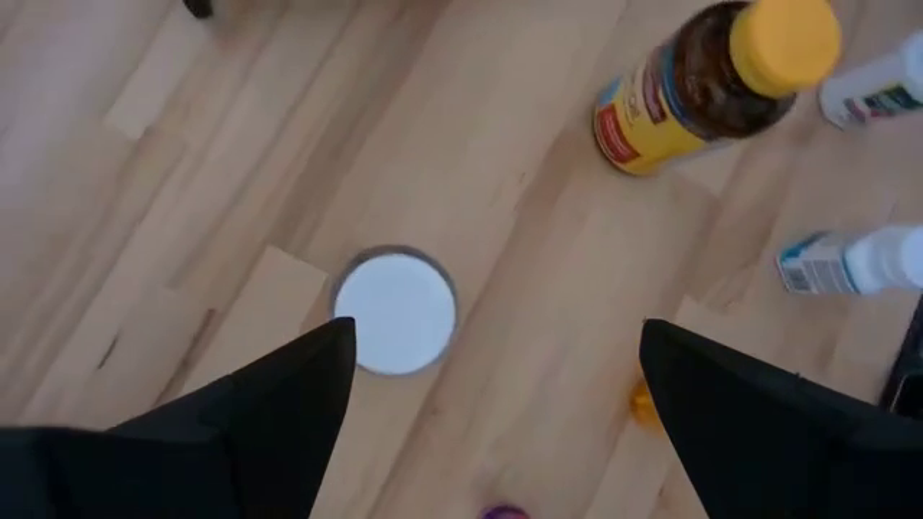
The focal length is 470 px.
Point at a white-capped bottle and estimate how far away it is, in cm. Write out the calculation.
Location: (834, 264)
Opposite edges: (849, 235), (854, 294)
Size in the image = √((854 - 849)² + (294 - 235)²) = 59 px
Actual size ≈ 4.0 cm
Distance from the camera = focal length × actual size / size in the image = 470 × 4.0 / 59 = 31.9 cm
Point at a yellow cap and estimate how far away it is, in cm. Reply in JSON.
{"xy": [786, 29], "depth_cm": 20.6}
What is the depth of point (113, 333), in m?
0.276
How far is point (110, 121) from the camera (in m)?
0.279
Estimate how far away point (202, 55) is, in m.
0.289
